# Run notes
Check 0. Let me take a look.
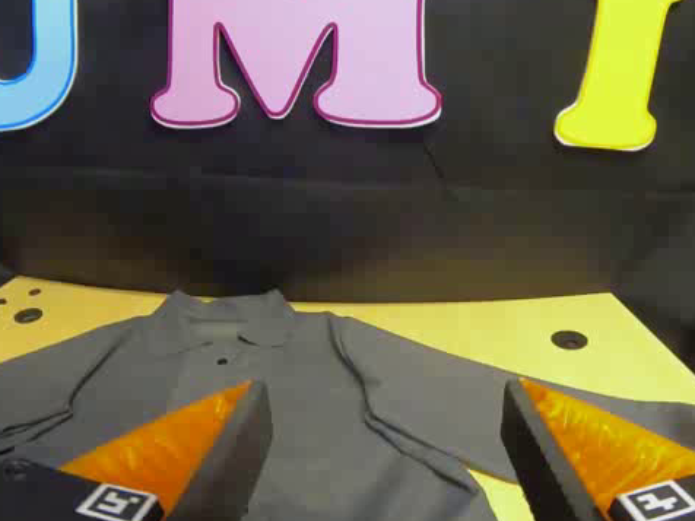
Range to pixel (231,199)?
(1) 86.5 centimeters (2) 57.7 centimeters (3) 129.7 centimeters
(2) 57.7 centimeters

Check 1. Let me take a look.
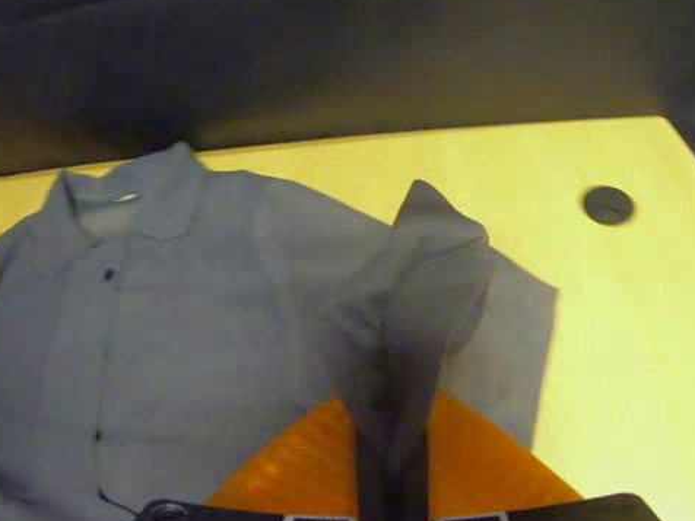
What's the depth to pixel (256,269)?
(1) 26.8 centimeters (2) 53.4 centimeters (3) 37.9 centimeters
(3) 37.9 centimeters

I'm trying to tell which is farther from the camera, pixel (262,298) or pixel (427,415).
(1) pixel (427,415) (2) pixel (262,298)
(2) pixel (262,298)

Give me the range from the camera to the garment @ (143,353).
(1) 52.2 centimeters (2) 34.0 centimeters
(2) 34.0 centimeters

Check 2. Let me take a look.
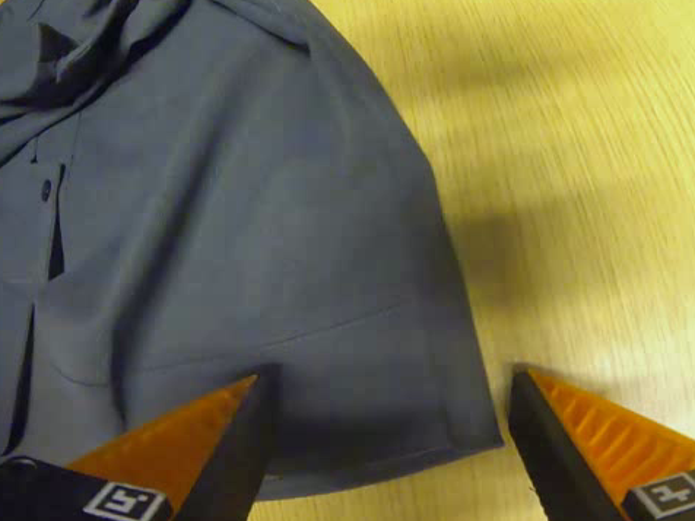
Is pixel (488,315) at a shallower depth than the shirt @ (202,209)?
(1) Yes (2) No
(1) Yes

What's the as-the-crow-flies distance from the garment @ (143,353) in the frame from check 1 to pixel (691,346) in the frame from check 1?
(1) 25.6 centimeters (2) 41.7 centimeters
(2) 41.7 centimeters

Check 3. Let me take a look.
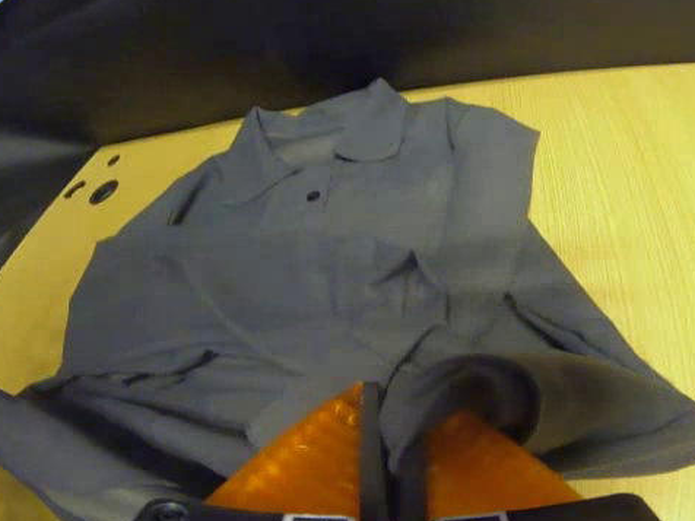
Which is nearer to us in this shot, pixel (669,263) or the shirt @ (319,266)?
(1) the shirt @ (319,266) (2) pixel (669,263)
(2) pixel (669,263)

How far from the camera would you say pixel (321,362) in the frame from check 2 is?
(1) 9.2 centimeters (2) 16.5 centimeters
(2) 16.5 centimeters

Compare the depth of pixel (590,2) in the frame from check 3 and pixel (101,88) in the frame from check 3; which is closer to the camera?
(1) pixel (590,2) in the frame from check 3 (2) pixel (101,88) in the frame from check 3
(1) pixel (590,2) in the frame from check 3

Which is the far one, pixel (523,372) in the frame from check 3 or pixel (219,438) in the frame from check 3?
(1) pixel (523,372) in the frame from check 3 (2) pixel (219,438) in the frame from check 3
(2) pixel (219,438) in the frame from check 3

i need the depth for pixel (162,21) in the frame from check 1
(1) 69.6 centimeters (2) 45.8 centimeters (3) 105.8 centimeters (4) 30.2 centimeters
(4) 30.2 centimeters

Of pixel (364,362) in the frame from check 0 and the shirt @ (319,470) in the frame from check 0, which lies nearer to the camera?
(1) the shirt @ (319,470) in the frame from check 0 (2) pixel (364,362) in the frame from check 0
(1) the shirt @ (319,470) in the frame from check 0

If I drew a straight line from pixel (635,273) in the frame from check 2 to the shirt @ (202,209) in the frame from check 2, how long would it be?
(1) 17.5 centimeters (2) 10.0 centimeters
(1) 17.5 centimeters

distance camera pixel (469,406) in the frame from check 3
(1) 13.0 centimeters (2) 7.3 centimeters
(1) 13.0 centimeters

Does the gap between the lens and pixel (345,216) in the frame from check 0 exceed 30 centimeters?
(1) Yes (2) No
(1) Yes

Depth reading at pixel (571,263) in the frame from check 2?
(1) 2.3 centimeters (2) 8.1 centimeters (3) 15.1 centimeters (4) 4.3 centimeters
(3) 15.1 centimeters

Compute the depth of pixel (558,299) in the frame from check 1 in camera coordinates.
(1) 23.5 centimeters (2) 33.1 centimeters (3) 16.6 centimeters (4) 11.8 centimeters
(2) 33.1 centimeters

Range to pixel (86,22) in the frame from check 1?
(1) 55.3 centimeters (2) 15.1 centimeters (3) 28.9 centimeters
(3) 28.9 centimeters

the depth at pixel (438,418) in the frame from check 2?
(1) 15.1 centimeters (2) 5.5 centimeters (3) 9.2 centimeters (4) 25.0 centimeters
(1) 15.1 centimeters

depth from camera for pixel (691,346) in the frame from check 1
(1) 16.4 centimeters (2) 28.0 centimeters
(2) 28.0 centimeters

